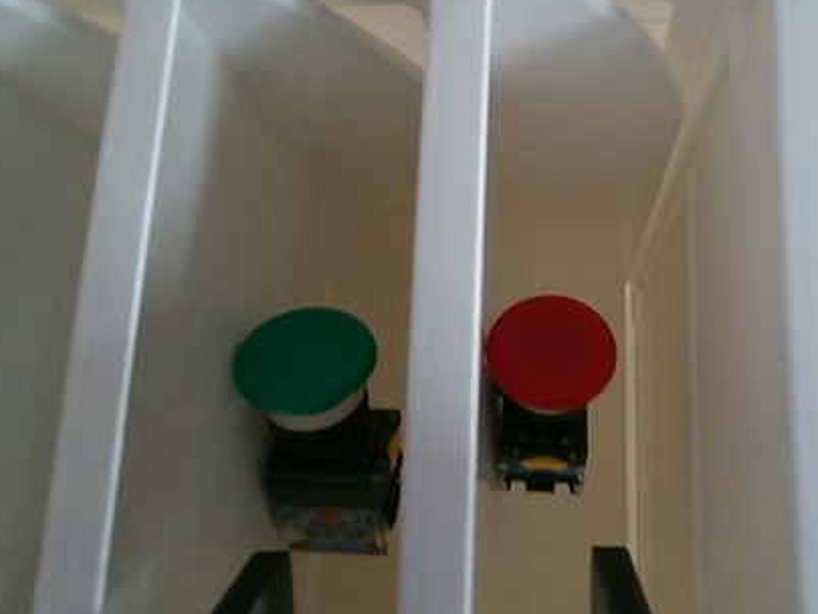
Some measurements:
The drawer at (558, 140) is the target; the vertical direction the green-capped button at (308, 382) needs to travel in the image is up.
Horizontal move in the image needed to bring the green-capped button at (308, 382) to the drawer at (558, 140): right.
